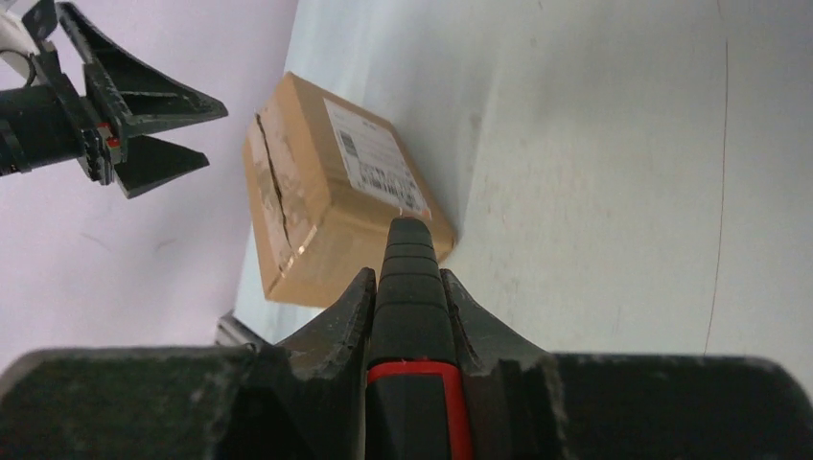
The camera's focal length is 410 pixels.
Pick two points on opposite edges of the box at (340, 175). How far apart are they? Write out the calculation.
Real span ≈ 14.4 cm
Edge pixels: (251, 212), (406, 149)
Span in pixels = √((406 - 251)² + (212 - 149)²) = 167 px
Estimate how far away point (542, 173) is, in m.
0.274
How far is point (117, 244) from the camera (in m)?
0.655
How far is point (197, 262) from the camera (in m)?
0.733
